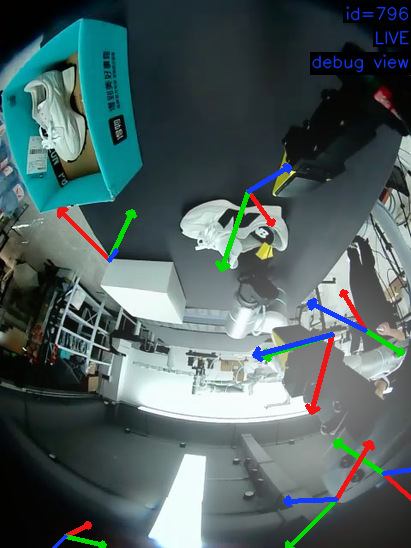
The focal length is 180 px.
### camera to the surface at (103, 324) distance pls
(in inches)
157.1 inches

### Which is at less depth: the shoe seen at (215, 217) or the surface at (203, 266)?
The shoe seen at (215, 217)

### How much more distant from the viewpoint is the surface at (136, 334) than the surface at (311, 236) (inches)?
113.8 inches

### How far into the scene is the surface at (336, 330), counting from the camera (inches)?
63.7 inches

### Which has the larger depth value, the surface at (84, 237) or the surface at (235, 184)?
The surface at (84, 237)

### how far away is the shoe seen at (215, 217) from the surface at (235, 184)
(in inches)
4.0 inches

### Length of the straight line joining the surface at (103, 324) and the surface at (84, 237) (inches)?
126.6 inches

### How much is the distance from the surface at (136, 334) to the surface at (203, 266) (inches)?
137.4 inches

